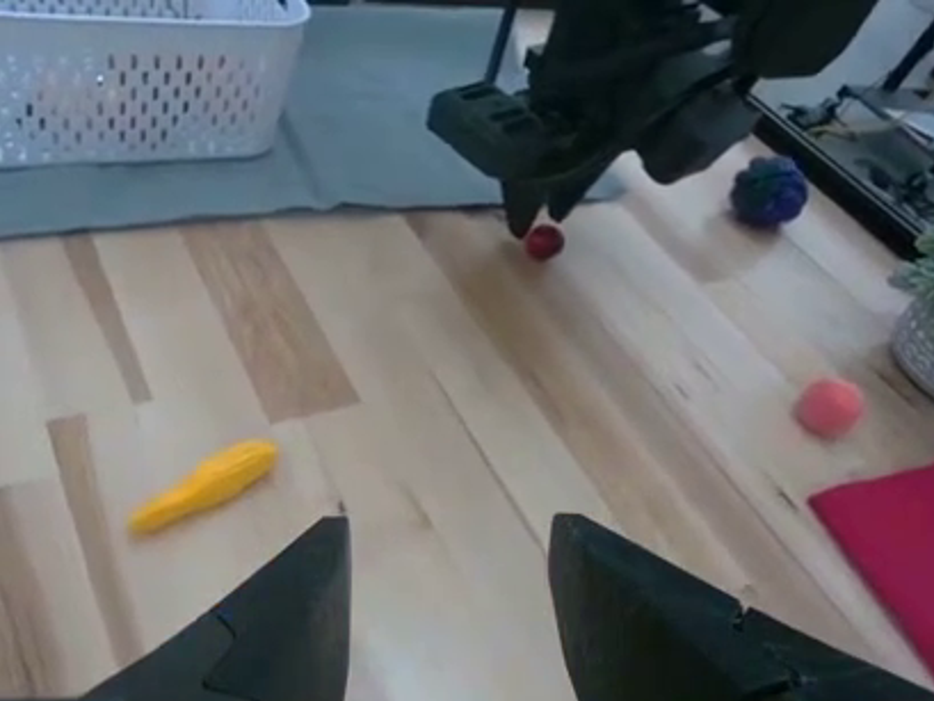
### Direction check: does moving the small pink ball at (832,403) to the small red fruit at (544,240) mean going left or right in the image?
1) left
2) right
1

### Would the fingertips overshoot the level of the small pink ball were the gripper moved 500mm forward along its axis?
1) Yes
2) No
1

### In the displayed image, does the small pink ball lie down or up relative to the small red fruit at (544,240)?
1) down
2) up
1

